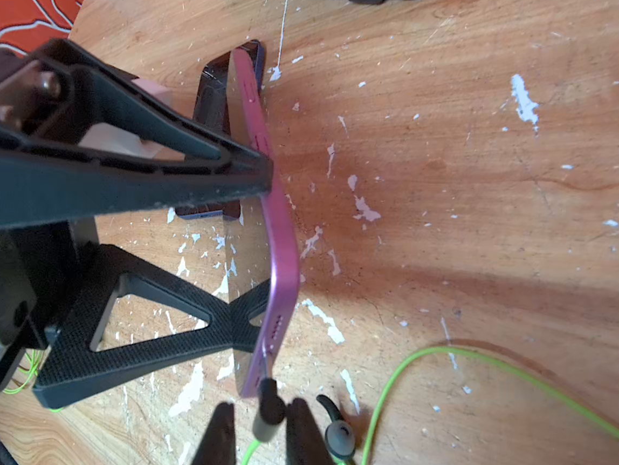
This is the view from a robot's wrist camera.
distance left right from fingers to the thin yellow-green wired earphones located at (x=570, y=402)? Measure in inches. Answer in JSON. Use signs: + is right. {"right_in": 4.4}
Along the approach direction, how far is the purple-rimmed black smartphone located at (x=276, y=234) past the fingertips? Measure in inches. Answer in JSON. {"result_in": 1.2}
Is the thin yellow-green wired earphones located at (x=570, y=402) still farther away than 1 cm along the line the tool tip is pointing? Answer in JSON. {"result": true}
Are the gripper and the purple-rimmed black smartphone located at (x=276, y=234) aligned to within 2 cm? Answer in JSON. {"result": false}
